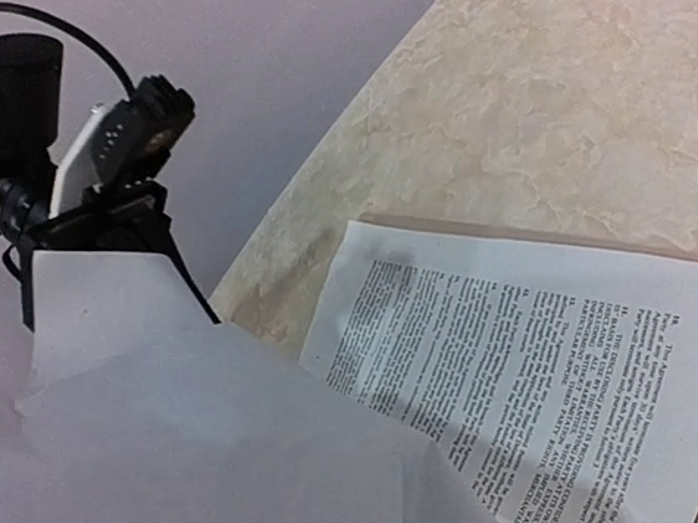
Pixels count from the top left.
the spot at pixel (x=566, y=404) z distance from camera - 20.4 cm.
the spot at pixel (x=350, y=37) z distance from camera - 53.5 cm.
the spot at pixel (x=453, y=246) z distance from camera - 30.4 cm.
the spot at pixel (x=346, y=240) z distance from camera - 40.4 cm.
